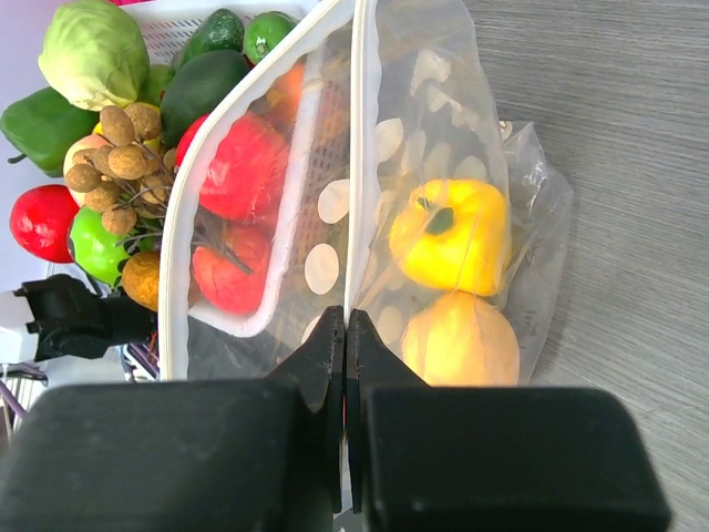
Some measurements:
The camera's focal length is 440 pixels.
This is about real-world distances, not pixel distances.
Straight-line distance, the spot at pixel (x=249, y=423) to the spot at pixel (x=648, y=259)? Approximately 12.6 in.
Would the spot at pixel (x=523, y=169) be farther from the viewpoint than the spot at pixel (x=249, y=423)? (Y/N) Y.
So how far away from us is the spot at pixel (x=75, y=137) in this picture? Approximately 16.9 in.
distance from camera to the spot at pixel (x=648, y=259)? Approximately 11.1 in.
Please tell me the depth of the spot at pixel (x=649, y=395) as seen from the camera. Approximately 11.1 in.
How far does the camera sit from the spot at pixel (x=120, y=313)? Approximately 20.5 in.
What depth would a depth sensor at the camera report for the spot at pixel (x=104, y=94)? Approximately 15.7 in.
